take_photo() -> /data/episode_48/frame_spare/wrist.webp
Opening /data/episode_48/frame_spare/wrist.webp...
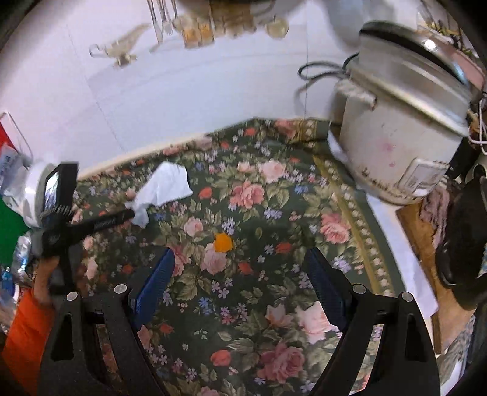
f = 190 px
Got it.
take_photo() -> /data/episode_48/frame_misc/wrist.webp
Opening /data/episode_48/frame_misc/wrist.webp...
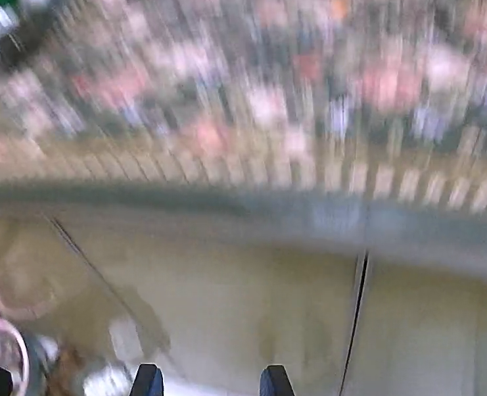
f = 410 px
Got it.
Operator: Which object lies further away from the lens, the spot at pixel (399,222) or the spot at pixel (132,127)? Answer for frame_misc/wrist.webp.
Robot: The spot at pixel (132,127)
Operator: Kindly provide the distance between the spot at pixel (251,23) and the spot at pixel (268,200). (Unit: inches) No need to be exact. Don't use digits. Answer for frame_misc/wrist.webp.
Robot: Eleven inches
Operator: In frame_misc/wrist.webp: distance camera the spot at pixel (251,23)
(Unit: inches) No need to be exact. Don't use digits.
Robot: Eighteen inches
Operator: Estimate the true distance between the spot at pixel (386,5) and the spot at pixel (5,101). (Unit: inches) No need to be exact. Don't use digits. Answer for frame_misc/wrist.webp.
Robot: Twenty inches
